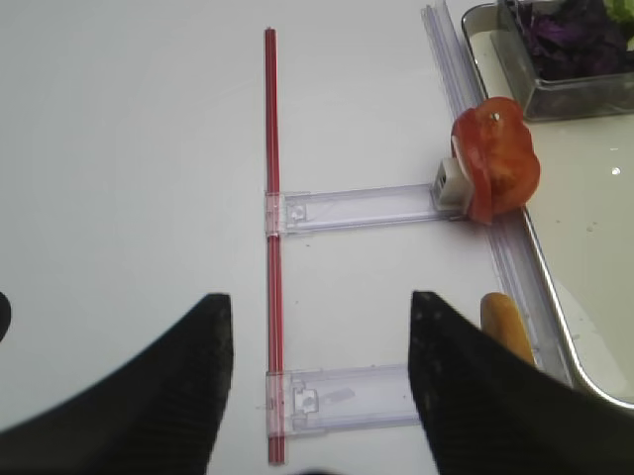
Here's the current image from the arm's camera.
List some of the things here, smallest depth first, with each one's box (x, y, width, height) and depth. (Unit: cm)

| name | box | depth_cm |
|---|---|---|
| red stick | [264, 28, 21, 436] | 30.0 |
| clear plastic rail | [266, 365, 153, 71] | 31.2 |
| red tomato | [452, 97, 89, 127] | 35.8 |
| clear plastic rail | [266, 184, 196, 51] | 38.5 |
| clear plastic container | [491, 0, 143, 122] | 38.9 |
| purple leafy vegetable | [514, 0, 120, 80] | 40.8 |
| metal tray | [462, 4, 172, 406] | 46.5 |

